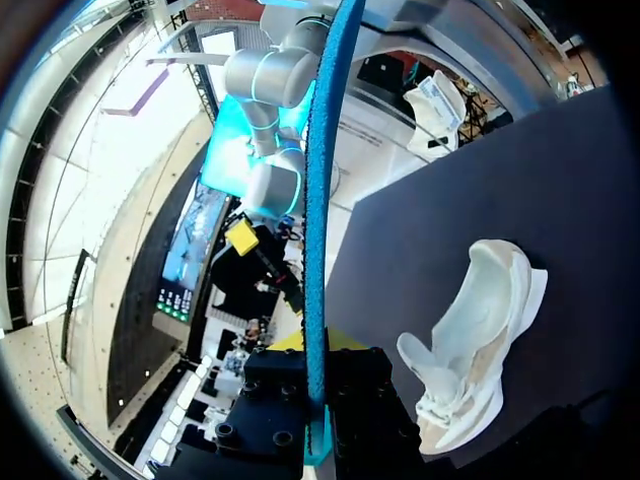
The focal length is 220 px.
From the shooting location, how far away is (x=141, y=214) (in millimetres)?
4501

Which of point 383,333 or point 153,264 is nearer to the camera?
point 383,333

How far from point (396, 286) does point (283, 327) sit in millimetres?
5780

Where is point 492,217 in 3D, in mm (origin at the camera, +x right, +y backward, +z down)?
(290, -274, -40)

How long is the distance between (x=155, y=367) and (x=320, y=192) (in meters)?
9.091

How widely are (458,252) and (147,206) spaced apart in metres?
6.632

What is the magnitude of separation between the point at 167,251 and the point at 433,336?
7862mm

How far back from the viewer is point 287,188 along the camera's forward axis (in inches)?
17.17

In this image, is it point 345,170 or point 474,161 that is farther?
point 345,170

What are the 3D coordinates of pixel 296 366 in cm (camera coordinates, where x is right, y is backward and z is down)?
(-0.9, -6.9, 4.6)

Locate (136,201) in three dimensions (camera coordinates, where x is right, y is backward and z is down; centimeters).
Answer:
(-526.5, -441.5, -115.3)

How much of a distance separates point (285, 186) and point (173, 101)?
567.4 cm

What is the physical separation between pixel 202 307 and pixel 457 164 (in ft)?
26.819

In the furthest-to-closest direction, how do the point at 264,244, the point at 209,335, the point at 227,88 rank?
the point at 209,335
the point at 227,88
the point at 264,244

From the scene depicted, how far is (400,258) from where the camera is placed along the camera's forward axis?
52.8 cm

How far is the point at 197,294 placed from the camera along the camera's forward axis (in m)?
6.486

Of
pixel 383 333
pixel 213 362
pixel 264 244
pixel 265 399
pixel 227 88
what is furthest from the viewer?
pixel 213 362

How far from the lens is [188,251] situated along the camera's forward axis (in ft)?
20.451

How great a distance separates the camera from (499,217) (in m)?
0.258

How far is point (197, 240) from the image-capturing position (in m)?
6.284

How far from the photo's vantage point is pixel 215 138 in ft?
4.331

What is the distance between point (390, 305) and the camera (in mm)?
483

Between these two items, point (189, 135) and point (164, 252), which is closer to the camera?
point (189, 135)
